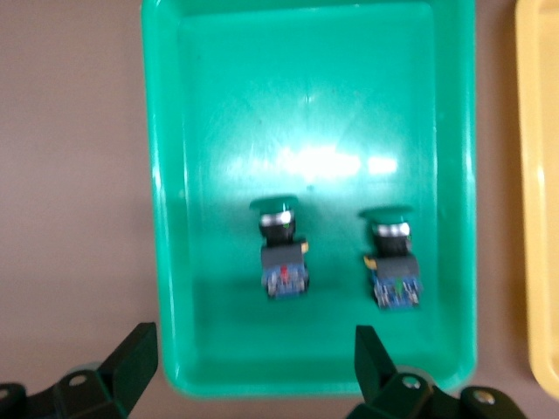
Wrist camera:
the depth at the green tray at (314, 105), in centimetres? approx. 28.2 centimetres
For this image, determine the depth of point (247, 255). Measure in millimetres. approx. 293 millimetres
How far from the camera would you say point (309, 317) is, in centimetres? approx. 29.4 centimetres
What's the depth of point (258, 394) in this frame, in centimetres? approx. 27.5 centimetres
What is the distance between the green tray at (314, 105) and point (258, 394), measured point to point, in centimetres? approx. 24.4 centimetres
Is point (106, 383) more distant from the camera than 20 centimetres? no
